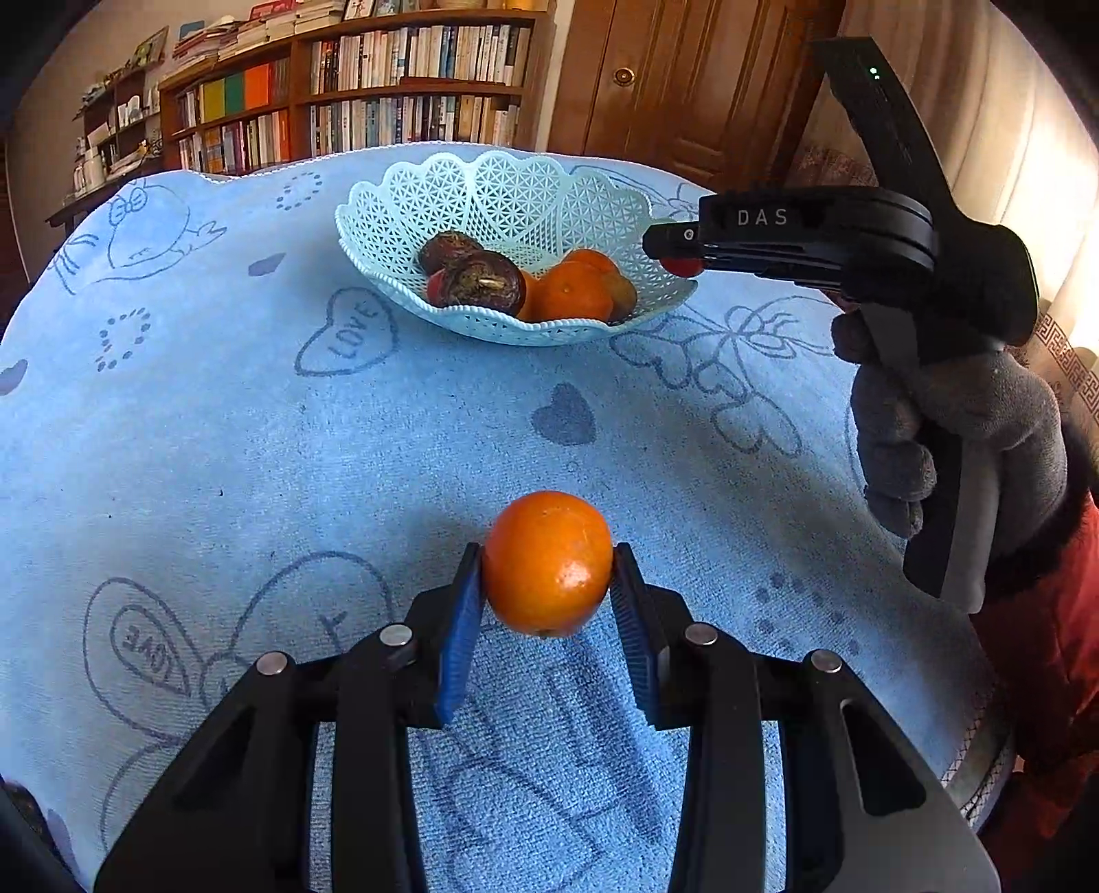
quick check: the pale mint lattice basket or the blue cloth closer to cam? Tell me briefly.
The blue cloth is in front.
